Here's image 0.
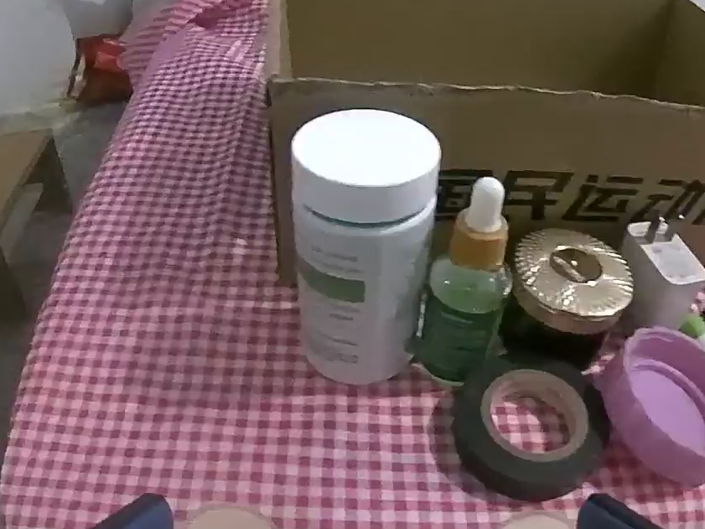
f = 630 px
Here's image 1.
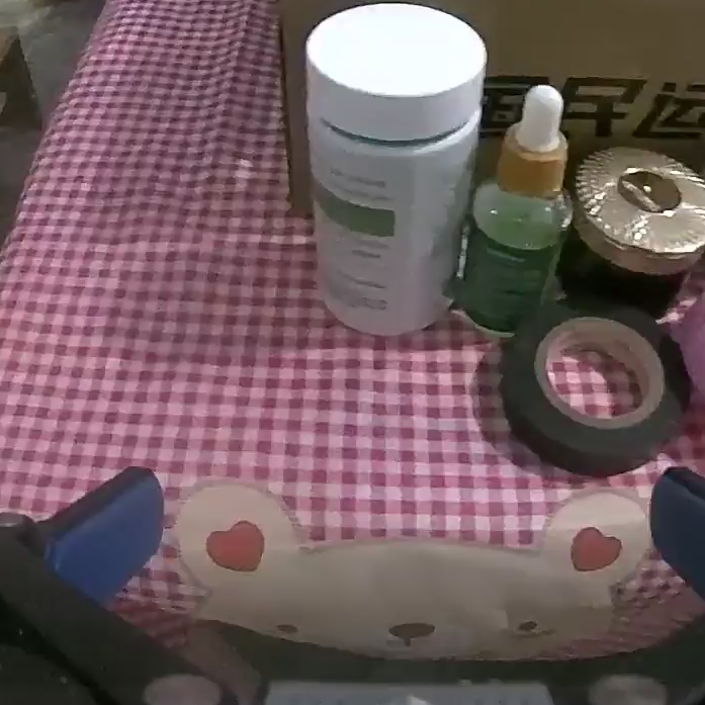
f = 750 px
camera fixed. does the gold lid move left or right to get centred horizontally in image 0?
left

